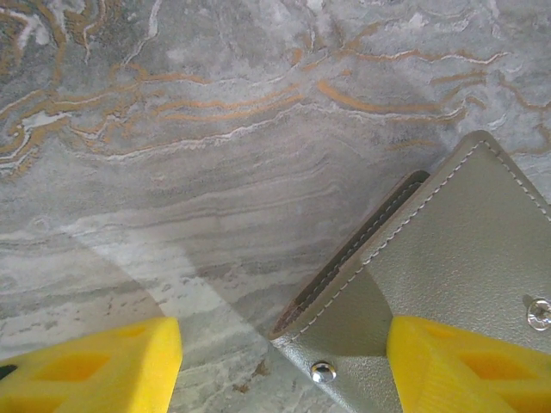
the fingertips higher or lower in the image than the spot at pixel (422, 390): Higher.
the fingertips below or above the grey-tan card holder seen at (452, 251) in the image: Below.
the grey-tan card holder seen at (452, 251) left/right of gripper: Right.
